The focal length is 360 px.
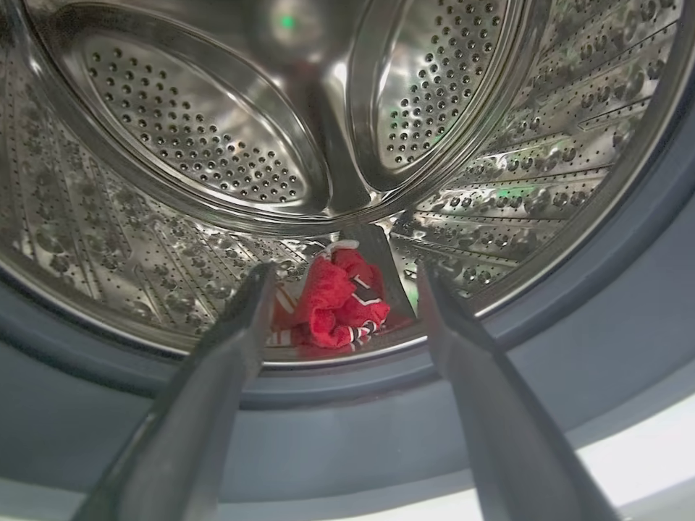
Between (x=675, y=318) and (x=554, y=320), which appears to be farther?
(x=554, y=320)

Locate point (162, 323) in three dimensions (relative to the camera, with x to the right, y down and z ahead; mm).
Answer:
(-110, 38, 214)

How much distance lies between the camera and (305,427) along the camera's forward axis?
0.21 meters

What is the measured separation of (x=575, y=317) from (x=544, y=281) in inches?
1.26

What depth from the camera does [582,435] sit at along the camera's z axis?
16.7 cm

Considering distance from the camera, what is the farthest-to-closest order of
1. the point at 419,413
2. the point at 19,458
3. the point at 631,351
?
the point at 419,413
the point at 631,351
the point at 19,458

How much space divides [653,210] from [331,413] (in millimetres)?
205

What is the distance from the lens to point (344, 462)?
0.634ft

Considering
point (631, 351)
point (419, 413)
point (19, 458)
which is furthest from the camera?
point (419, 413)

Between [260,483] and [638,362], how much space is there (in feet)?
0.63

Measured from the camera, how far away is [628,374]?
0.535ft

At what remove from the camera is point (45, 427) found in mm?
139

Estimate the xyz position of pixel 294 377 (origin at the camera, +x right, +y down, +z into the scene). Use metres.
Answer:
(-0.036, 0.078, 0.240)

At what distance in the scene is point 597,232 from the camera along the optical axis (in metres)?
0.20

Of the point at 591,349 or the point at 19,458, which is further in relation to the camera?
the point at 591,349

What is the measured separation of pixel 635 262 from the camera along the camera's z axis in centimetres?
17.4

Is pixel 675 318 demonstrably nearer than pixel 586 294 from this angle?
Yes

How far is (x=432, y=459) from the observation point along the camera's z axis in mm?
189

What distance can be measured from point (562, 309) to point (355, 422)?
0.14 meters

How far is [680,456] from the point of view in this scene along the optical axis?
0.20 m

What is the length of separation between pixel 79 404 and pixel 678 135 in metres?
0.30

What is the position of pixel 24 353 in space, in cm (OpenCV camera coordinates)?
(-13.5, 3.9, 14.7)

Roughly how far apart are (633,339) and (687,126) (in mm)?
102
